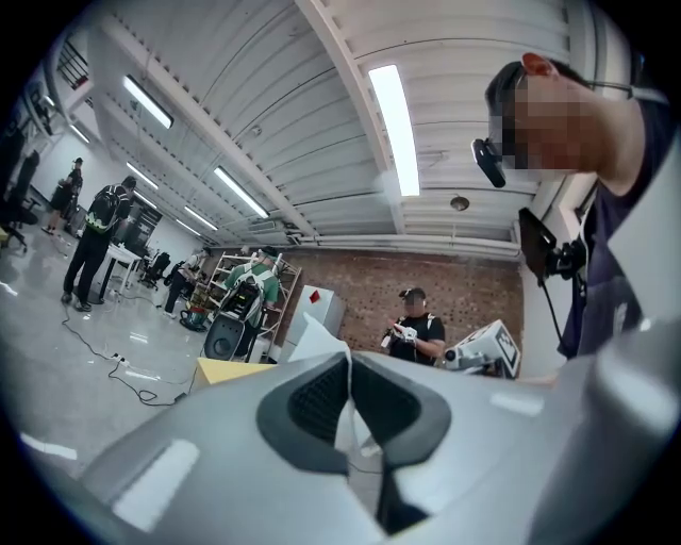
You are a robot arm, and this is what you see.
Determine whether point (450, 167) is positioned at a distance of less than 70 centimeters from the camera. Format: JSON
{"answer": false}
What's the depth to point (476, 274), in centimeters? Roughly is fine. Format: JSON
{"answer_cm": 199}
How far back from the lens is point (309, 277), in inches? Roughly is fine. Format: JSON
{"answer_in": 127}
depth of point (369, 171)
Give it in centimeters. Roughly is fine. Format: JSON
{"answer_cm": 182}
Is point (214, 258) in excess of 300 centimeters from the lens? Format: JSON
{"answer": true}
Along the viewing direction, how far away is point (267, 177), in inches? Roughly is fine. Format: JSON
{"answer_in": 90}
